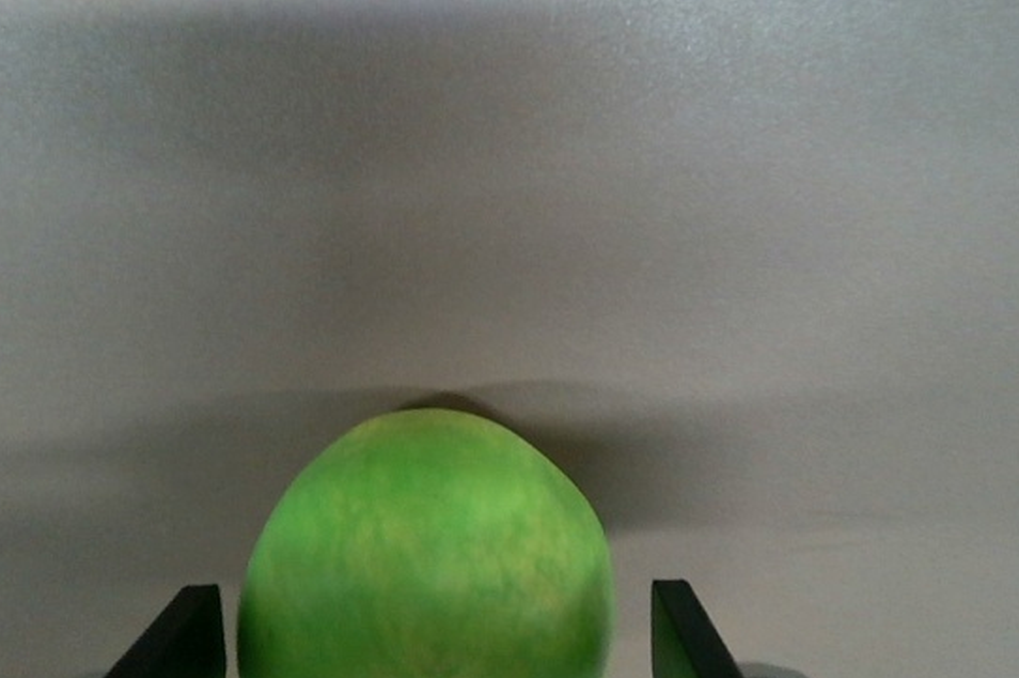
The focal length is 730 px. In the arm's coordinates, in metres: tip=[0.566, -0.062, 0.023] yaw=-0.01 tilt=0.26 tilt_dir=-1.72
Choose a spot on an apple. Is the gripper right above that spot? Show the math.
Apple: at (429, 601)
Spot straight below the gripper: (438, 596)
Offset right in the picture ≈ 0.003 m
Offset up in the picture ≈ 0.027 m
Picture right, in the arm's axes = (cos(yaw), sin(yaw)) = (cos(-0.01), sin(-0.01)) = (1.000, -0.010)
Picture up, in the arm's axes = (-sin(yaw), cos(yaw)) = (0.010, 1.000)
Move = offset right × picture right + offset up × picture up = 0.003 × (1.000, -0.010) + 0.027 × (0.010, 1.000) = (0.003, 0.027) m
New position = tip + move = (0.566, -0.062) + (0.003, 0.027) = (0.569, -0.035) m
Distance to move = √(0.003² + 0.027²) = 0.027 m
Lined up (within 0.02 m)? 0.027 ≥ 0.02, so no
